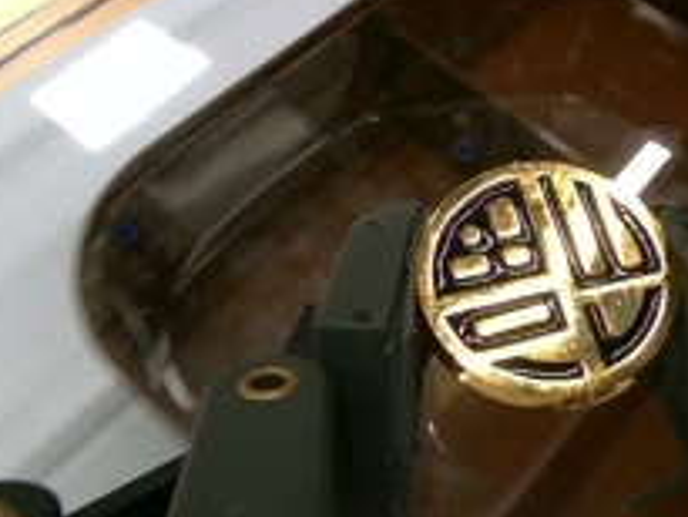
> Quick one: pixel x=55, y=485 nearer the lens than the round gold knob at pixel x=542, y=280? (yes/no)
no
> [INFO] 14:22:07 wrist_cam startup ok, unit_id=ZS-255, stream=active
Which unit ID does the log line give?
The unit ID in the log line is ZS-255.
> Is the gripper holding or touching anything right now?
Yes, it's holding a shiny, round gold piece with a dark pattern on its face.
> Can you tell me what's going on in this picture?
A dark gripper holds a round, gold, patterned object above a see-through brownish container, with a pale surface beside it.
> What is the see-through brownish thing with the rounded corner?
A clear, tinted bin or tray
